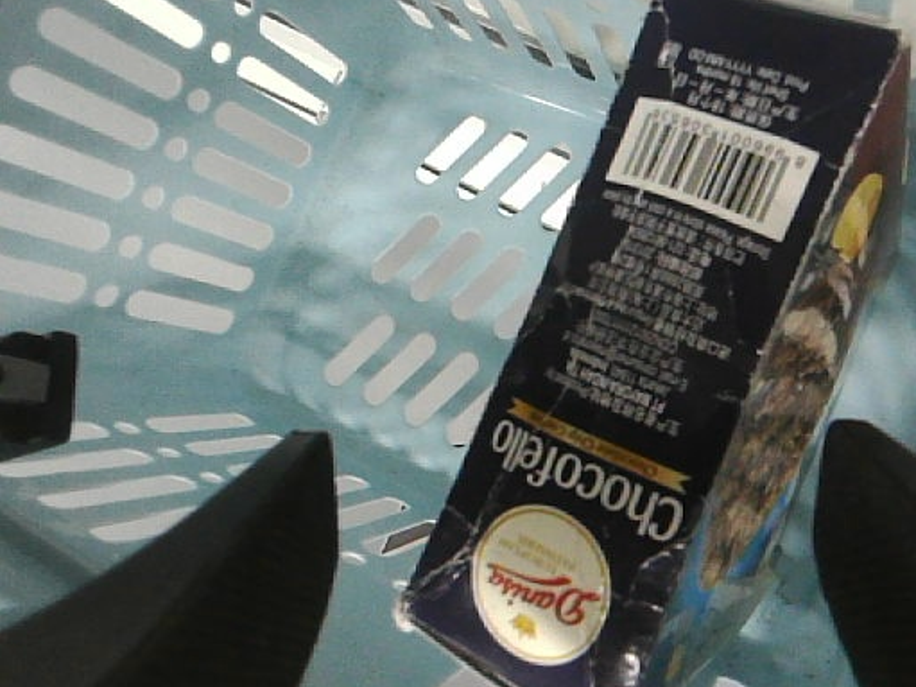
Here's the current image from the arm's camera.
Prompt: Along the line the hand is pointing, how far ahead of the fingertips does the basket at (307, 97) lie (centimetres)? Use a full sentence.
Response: The remaining forward travel before the fingers are even with the basket at (307, 97) is 22.4 cm.

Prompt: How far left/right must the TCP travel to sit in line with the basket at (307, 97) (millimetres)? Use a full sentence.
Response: Centering the tool tip on the basket at (307, 97) calls for a sideways translation of 94 mm to the left.

